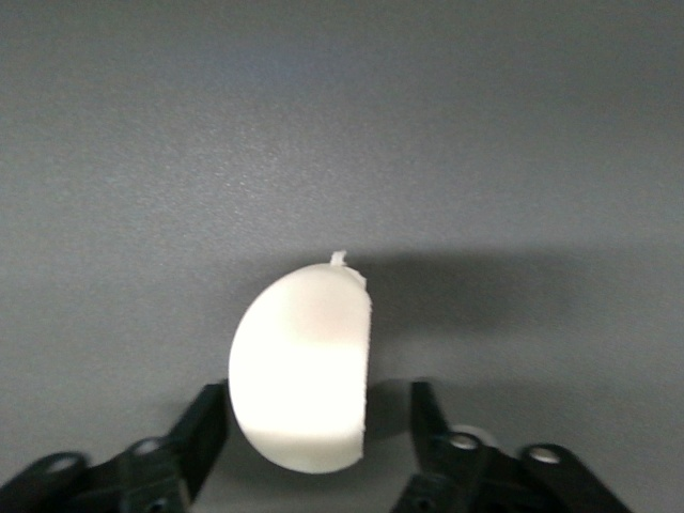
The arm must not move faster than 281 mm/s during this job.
What's the straight distance from the spot at pixel (320,373) over to the spot seen at (301,369) (centimeters)? 0.5cm
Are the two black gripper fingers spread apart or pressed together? Spread apart
depth check: the spot seen at (301,369) beyond the spot at pixel (539,102)? no
Give the depth of the spot at pixel (320,373) relative to the camera. (Unit: centimeters) 10.7cm
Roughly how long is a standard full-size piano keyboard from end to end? About 1.2 metres
does the spot at pixel (269,183) sit further than 8cm away from the lens yes
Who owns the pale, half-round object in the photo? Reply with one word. Unknown
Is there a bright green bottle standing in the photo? No, there isn't
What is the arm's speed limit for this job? The arm's speed limit is 281 mm/s.
